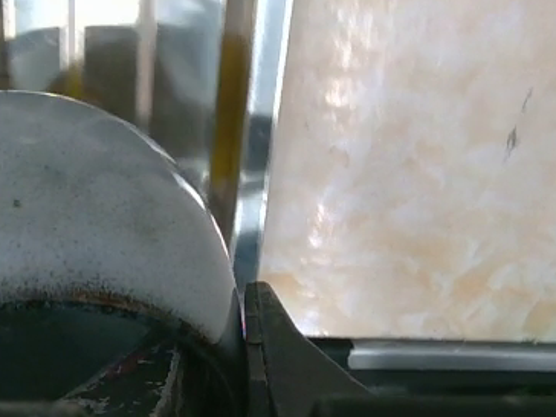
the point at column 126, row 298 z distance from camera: 94 mm.
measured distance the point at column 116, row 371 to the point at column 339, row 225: 140 mm.
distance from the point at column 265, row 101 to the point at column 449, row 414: 169 mm.
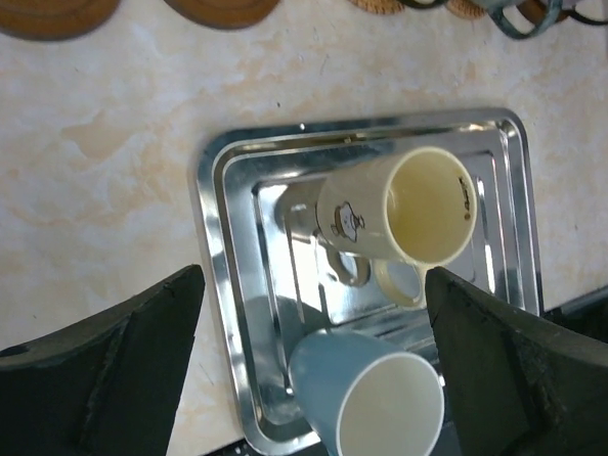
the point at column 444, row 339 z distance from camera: 126 mm.
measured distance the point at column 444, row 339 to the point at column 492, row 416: 35 mm.
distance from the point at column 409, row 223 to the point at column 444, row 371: 214 mm.
